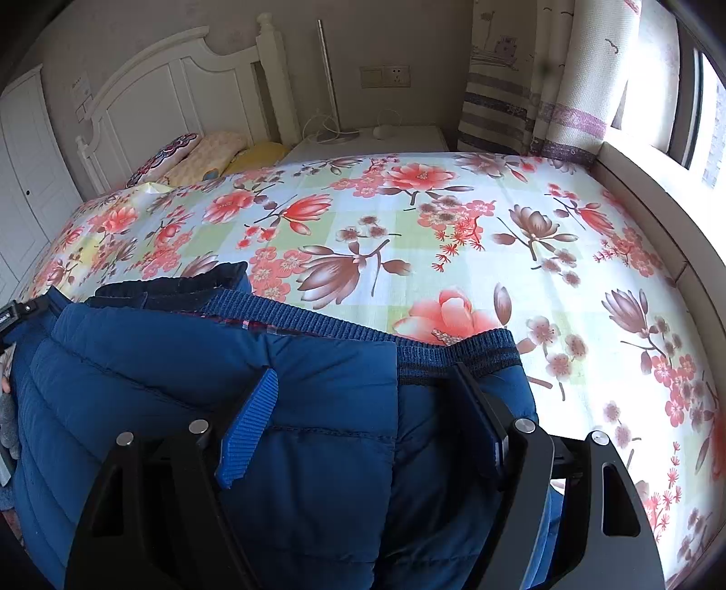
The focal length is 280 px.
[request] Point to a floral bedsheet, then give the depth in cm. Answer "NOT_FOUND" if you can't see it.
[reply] [453, 236], 22.1 centimeters
